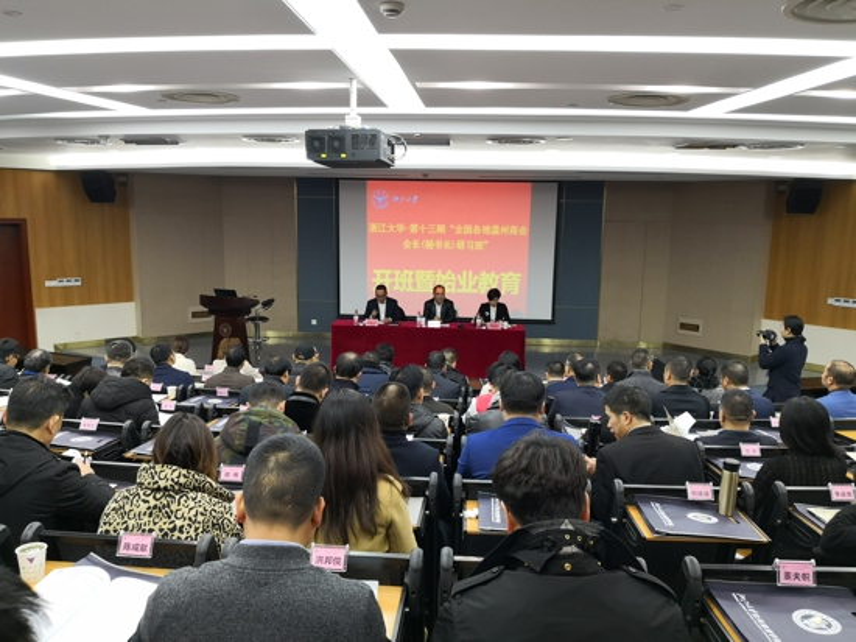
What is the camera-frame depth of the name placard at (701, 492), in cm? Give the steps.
Edge pixels: (686, 491), (713, 492)
Real size across the line of sight ≈ 10.3 cm
Size in the image = √((713 − 686)² + (492 − 491)²) = 27 px
Focal length ≈ 670 px
Depth = focal length × real size ÷ size in the image = 670 × 10.3 ÷ 27 = 255.6 cm
